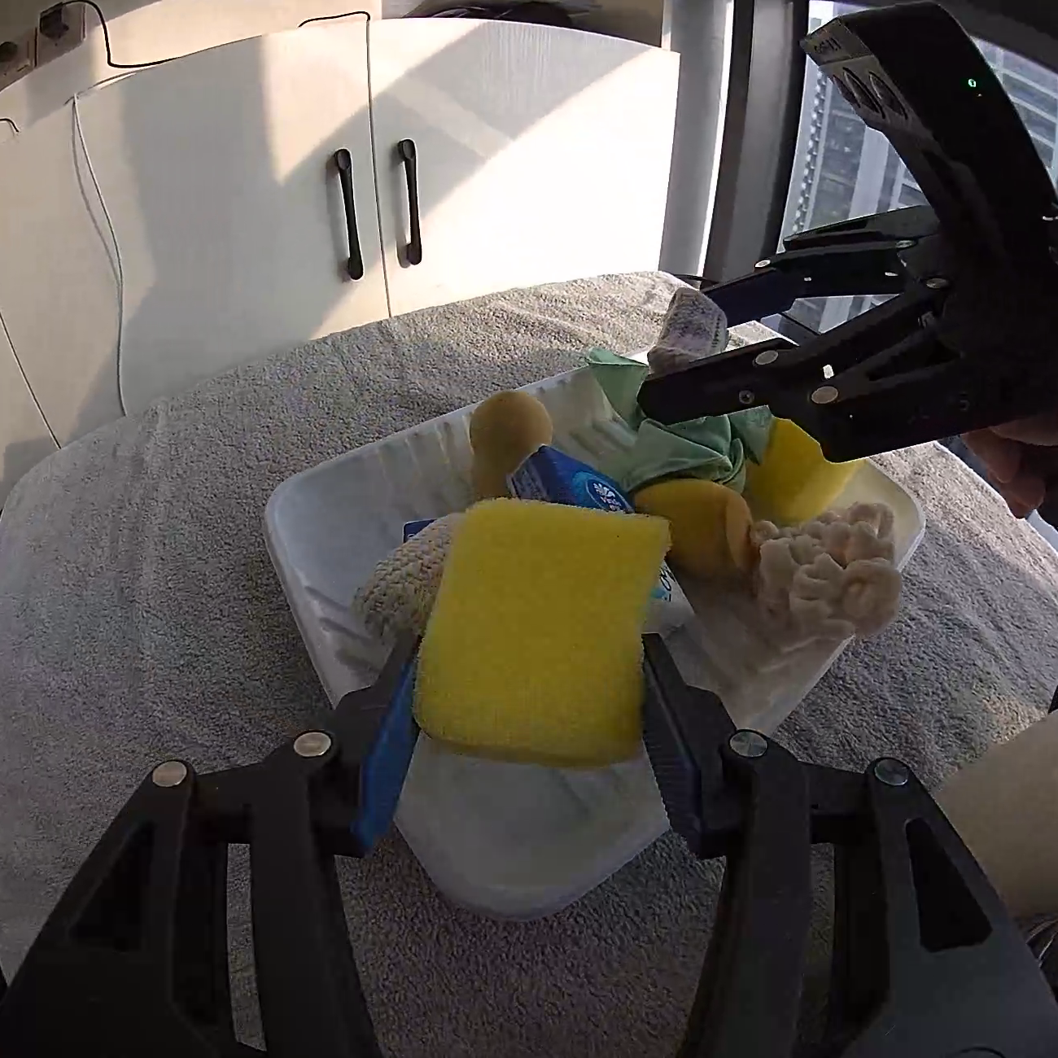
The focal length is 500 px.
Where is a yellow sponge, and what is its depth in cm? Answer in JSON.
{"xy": [532, 652], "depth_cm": 10.7}
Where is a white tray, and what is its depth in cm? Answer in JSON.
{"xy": [510, 839], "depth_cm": 13.6}
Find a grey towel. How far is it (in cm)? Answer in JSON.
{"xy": [134, 633], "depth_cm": 17.9}
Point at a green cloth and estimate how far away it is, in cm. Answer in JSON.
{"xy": [714, 446], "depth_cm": 21.2}
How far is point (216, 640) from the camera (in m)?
0.182
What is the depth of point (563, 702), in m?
0.101
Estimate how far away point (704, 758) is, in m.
0.073
